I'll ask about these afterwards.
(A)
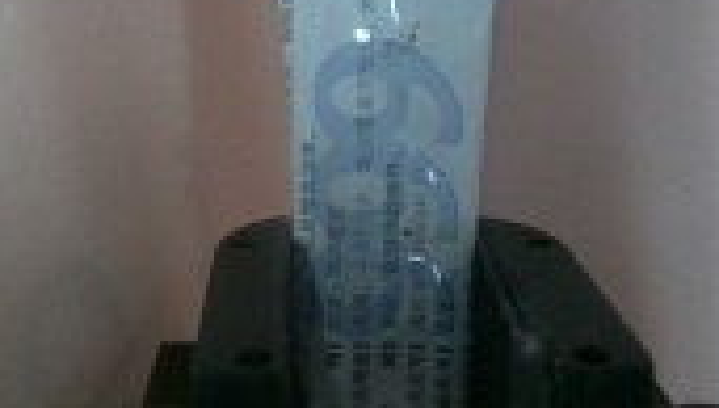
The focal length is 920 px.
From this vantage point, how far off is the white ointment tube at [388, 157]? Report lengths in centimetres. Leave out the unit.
9.2
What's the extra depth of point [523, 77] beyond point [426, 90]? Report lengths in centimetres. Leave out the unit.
4.2
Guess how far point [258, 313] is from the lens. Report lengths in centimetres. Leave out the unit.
8.4
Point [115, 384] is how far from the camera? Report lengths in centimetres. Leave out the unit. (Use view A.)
16.1
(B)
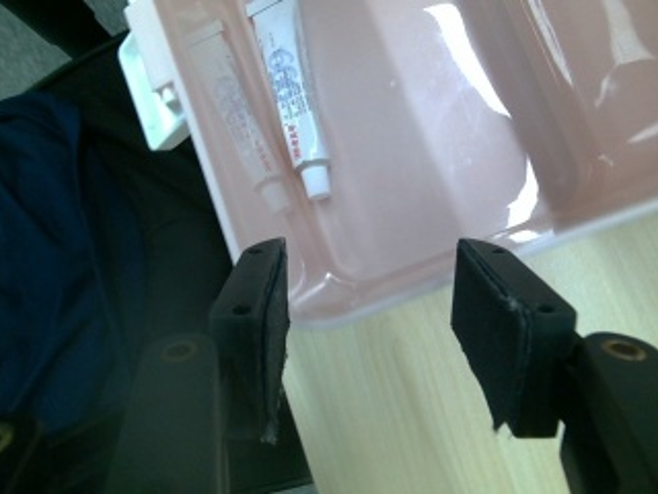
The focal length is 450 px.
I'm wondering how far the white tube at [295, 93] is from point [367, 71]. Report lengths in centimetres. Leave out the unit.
4.5
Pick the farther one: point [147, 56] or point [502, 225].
point [502, 225]
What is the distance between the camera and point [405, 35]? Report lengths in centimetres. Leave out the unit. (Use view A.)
8.9
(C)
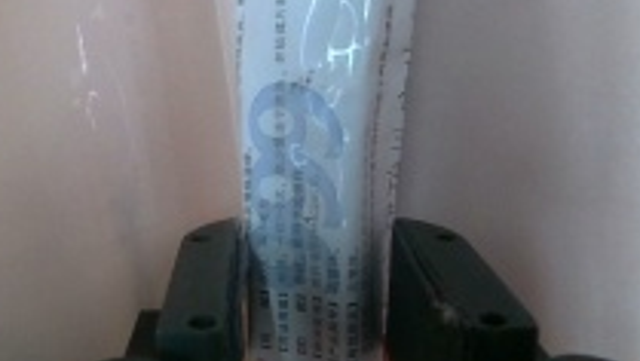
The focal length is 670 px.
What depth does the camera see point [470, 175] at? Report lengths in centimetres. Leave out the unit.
10.7
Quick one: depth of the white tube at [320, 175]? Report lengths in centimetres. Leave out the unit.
8.7
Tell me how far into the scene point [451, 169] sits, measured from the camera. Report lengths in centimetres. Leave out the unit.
10.3
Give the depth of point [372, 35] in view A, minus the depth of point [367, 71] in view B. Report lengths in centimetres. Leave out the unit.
-16.9
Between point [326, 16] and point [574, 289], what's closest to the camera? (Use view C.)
point [326, 16]
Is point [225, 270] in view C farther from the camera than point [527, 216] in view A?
No
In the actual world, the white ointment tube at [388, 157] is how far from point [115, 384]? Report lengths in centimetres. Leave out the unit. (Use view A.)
9.1
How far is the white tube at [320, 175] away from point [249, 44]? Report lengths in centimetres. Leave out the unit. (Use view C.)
1.9
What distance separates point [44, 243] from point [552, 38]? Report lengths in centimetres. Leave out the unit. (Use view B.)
34.6
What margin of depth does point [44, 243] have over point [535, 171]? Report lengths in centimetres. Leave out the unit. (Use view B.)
7.4
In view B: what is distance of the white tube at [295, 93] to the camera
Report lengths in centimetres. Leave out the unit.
25.0
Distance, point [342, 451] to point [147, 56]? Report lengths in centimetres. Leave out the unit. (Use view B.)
22.5
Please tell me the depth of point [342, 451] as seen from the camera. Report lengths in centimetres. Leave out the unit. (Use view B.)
26.0
